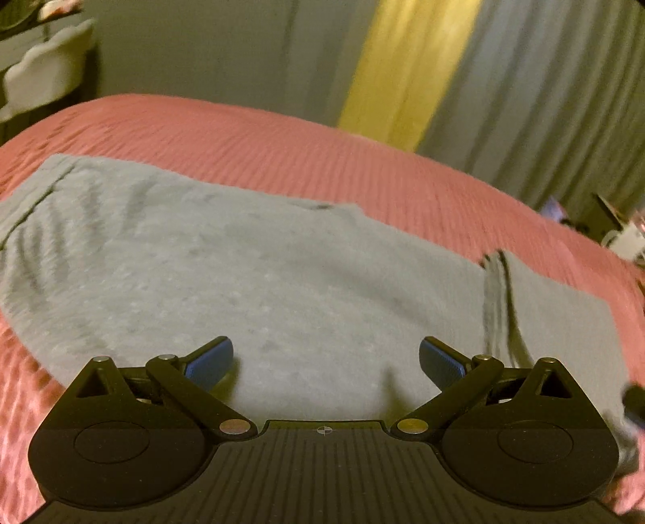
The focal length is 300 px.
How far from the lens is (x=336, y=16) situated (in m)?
0.737

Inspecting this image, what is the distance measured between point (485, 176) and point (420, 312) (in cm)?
117.0

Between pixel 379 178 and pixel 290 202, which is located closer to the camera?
pixel 290 202

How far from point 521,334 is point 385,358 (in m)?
0.161

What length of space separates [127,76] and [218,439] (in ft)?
4.366

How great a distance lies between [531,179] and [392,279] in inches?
49.81

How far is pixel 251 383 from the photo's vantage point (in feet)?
0.465

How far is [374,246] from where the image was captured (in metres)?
0.225

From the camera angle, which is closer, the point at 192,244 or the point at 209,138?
the point at 192,244

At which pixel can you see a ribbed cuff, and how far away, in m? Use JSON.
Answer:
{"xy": [498, 290], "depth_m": 0.256}

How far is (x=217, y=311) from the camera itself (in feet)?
0.545

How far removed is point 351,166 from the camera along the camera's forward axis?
1.289 ft

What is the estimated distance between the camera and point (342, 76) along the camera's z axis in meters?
0.897

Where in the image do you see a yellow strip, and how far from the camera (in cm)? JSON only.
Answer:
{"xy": [407, 69], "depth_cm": 85.2}

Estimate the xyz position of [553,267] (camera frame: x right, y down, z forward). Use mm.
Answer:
(356, -3, 369)

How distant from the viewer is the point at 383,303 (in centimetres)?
20.2

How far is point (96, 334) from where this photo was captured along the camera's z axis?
0.412 ft

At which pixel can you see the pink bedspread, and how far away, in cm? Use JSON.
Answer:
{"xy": [363, 169], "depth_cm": 39.3}

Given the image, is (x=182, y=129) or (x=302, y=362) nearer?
(x=302, y=362)

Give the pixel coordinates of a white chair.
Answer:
(44, 77)

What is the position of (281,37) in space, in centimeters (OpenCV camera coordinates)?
(-13.5, -78.1, 79.4)
